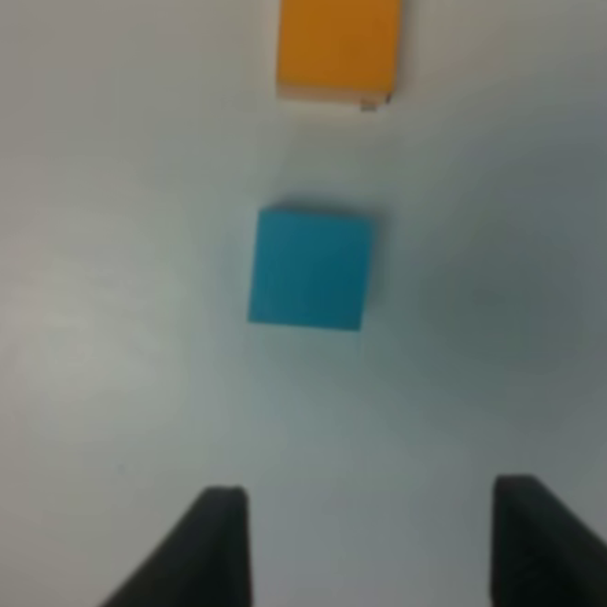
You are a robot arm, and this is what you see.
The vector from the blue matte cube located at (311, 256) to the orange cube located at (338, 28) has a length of 7.9 cm.
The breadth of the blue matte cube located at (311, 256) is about 4.0 cm.
